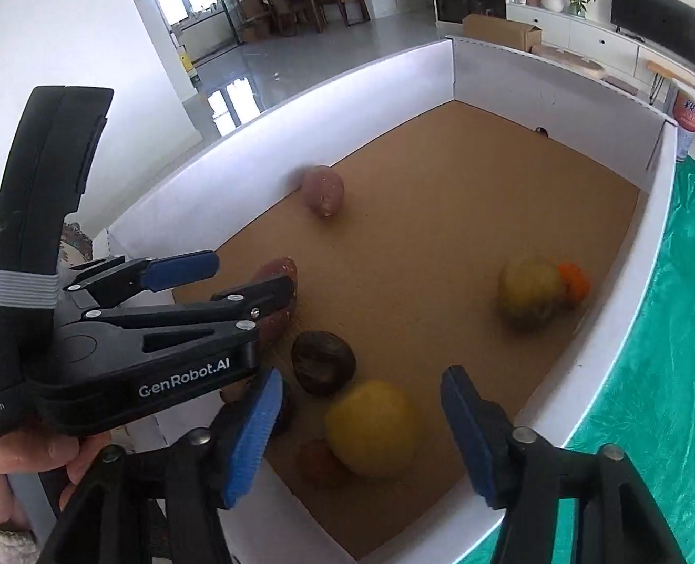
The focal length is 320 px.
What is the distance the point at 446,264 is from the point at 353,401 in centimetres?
13.5

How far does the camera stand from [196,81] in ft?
9.61

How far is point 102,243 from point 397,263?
0.789ft

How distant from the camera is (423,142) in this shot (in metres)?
0.34

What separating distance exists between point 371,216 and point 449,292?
102mm

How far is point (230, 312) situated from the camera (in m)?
0.12

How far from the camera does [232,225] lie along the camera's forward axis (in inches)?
11.96

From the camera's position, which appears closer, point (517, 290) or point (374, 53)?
point (517, 290)

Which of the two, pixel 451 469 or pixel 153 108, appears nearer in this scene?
pixel 451 469

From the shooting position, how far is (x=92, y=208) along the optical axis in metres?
1.47

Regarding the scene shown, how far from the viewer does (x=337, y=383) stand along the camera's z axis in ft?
0.64

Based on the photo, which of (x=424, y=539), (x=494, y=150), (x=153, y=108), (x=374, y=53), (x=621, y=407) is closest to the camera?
(x=424, y=539)

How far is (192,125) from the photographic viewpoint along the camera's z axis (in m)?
1.64

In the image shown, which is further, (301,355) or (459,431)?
(301,355)

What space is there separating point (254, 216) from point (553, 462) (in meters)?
0.32

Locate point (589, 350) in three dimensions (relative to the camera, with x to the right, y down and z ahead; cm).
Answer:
(8.9, 2.5, 9.3)

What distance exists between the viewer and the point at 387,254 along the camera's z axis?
0.26 meters

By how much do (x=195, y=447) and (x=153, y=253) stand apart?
24.5cm

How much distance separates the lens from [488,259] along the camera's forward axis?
0.23 meters

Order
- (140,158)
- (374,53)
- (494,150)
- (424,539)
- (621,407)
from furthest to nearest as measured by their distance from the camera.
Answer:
(374,53) > (140,158) > (494,150) > (621,407) > (424,539)

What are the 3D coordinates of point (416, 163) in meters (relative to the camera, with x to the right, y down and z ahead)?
(0.070, -0.123, 0.315)

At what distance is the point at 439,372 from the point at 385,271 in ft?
0.29

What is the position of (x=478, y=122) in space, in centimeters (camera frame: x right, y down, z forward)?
(16.0, -20.0, 34.4)
